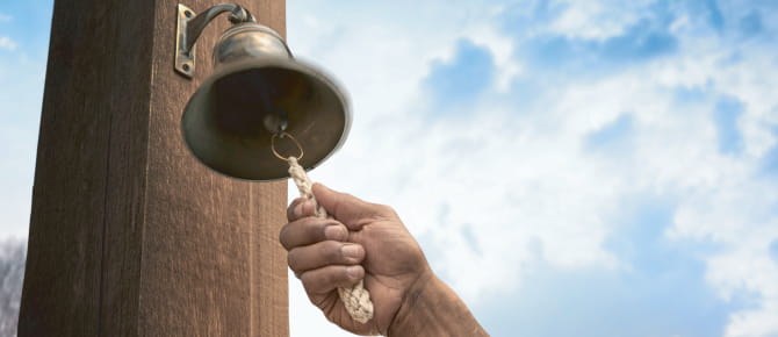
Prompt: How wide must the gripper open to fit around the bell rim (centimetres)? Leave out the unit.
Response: 12.4

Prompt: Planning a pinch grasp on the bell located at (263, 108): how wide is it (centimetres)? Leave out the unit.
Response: 13.1

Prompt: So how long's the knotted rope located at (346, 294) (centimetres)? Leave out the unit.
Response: 14.6

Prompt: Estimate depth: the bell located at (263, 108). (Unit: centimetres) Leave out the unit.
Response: 67.5

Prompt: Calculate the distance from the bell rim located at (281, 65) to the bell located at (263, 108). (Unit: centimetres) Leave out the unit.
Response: 7.9

